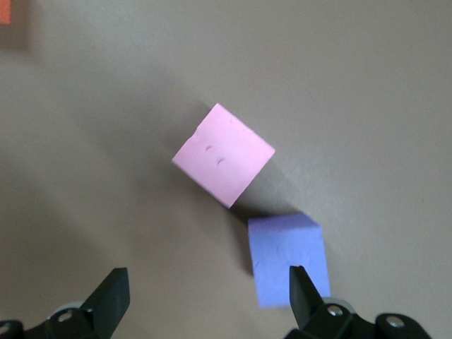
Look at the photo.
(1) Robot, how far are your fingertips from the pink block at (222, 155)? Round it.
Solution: approximately 9 cm
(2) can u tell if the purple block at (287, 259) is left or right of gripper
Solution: right
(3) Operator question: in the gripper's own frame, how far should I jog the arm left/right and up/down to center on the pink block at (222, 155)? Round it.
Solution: right 1 cm; up 7 cm
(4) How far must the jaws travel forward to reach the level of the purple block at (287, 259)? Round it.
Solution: approximately 5 cm
